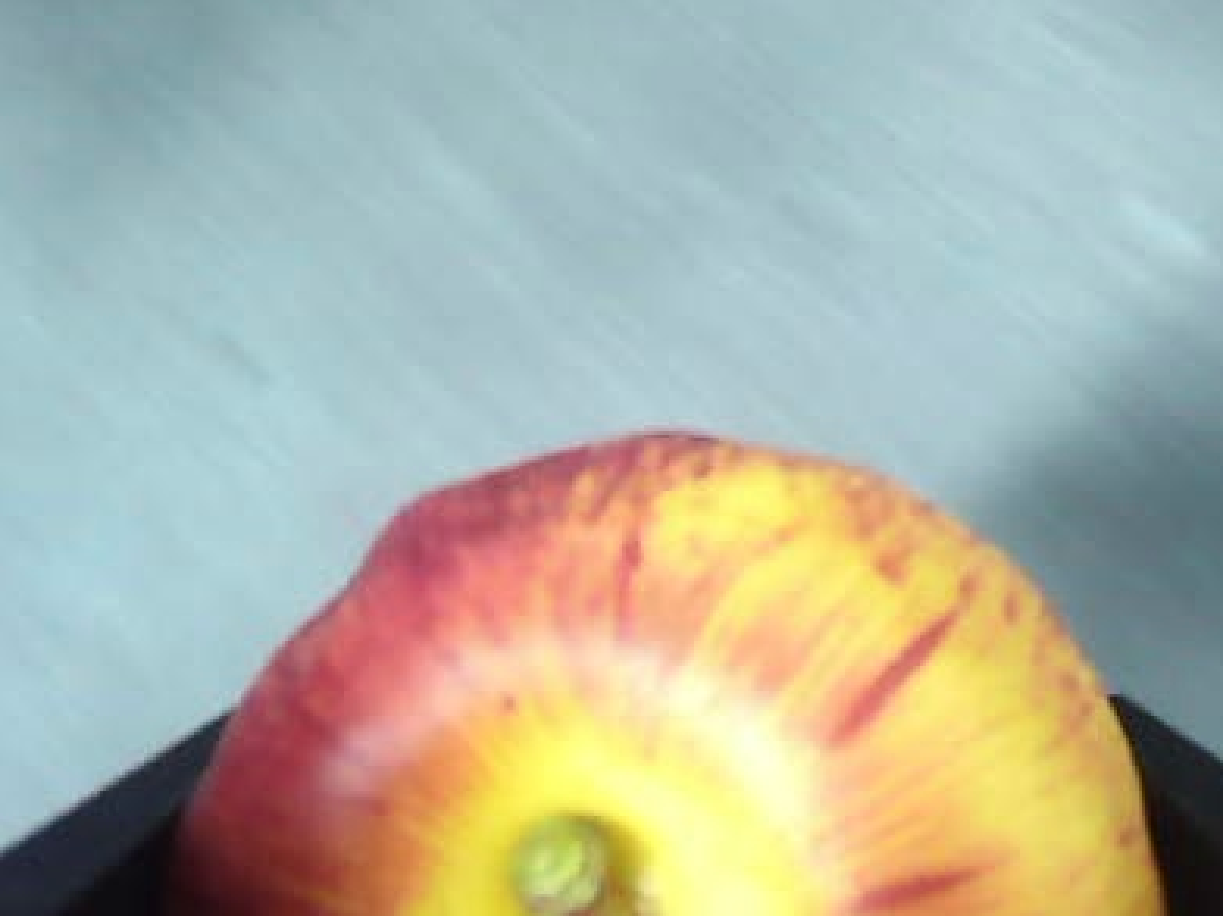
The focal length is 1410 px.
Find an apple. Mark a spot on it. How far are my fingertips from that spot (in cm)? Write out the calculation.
Where the fingertips would meet: at (680, 749), depth ≈ 12.3 cm
Apple: at (670, 814), depth ≈ 8.3 cm
Forward = object depth - fingertip depth = 8.3 - 12.3 = -4.0 cm
Right of the fingertips ≈ -0.1 cm
Down from the fingertips ≈ -0.6 cm
Straight-line distance = sqrt(forward^2 + right^2 + down^2) = sqrt((-4.0)^2 + (-0.1)^2 + (-0.6)^2) = 4.0 cm
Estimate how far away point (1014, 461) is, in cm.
27.1
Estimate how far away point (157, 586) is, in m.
0.286
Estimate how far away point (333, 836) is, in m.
0.086
